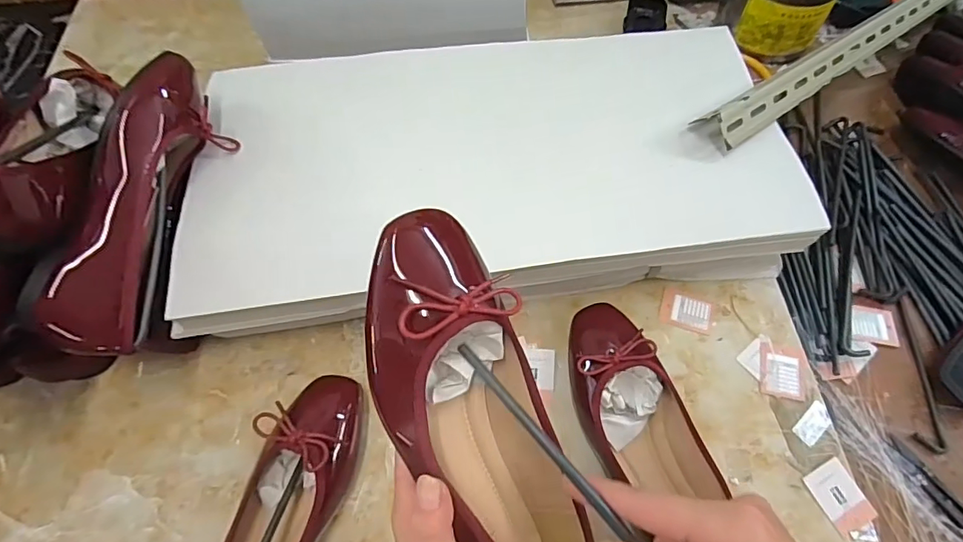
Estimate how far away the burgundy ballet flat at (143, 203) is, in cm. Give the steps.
Edge pixels: (189, 61), (52, 346)
True size ≈ 25.7 cm
Size in pixels = √((189 - 52)² + (346 - 61)²) = 316 px
Focal length ≈ 490 px
Depth = focal length · true size / size in pixels = 490 · 25.7 / 316 = 39.9 cm
